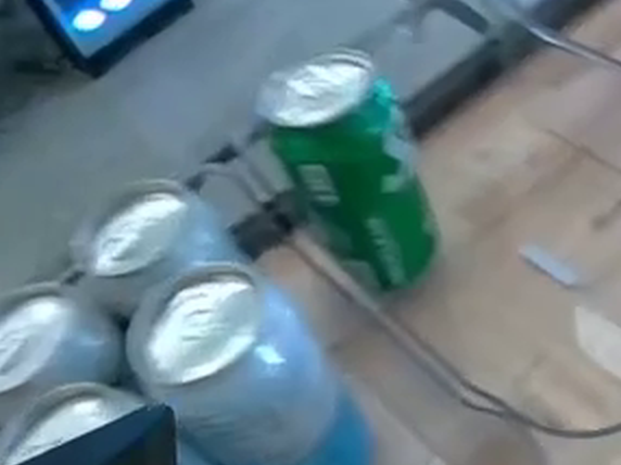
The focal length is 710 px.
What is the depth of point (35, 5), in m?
2.346
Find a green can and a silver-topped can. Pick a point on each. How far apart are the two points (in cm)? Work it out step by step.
Green can: at (328, 105), depth ≈ 32.4 cm
Silver-topped can: at (229, 359), depth ≈ 25.3 cm
Gap across the image ≈ 11.8 cm
Depth gap = 32.4 - 25.3 = 7.1 cm
Straight-line distance = sqrt(gap across the image^2 + depth gap^2) = sqrt(11.8^2 + 7.1^2) = 13.8 cm
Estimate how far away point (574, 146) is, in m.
0.435
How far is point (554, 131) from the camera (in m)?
0.447
